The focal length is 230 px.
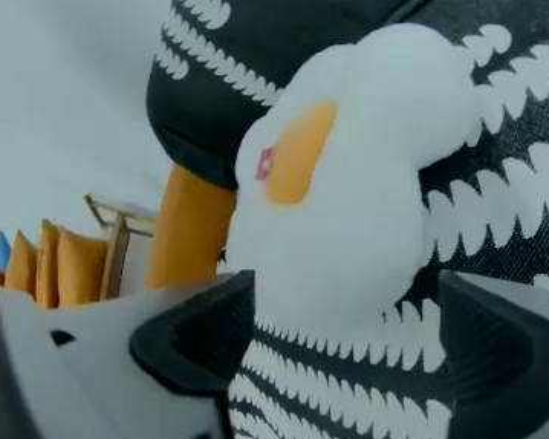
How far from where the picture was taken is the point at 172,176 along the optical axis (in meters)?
0.552

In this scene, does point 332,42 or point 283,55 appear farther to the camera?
point 283,55

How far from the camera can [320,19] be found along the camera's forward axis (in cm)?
21.0

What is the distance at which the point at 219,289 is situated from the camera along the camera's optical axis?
76mm

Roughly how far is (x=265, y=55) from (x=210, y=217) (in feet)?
1.167

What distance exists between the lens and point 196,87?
1.236ft

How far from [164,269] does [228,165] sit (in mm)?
254

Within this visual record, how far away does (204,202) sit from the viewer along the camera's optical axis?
20.96 inches

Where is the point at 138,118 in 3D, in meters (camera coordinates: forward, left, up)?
(0.607, 0.401, 0.261)

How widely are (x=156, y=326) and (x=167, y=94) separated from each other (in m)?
0.483

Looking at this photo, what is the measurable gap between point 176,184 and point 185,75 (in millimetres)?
247

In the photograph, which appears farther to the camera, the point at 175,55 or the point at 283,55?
the point at 175,55

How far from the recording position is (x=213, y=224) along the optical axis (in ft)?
1.738

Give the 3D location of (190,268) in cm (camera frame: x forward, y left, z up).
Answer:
(49.4, 17.2, -10.2)

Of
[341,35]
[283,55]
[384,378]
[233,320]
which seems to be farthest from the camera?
[283,55]

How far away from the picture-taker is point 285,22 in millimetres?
229

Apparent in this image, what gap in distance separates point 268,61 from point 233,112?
13.2 cm

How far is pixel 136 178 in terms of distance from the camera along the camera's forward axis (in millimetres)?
957

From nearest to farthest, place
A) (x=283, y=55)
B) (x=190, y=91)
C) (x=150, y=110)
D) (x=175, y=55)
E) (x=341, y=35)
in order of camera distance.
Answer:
(x=341, y=35), (x=283, y=55), (x=175, y=55), (x=190, y=91), (x=150, y=110)

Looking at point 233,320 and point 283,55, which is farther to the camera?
point 283,55

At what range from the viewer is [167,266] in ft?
1.593

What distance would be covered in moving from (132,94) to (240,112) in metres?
0.352

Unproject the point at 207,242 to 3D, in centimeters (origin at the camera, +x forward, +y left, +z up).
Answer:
(51.5, 14.3, -5.0)
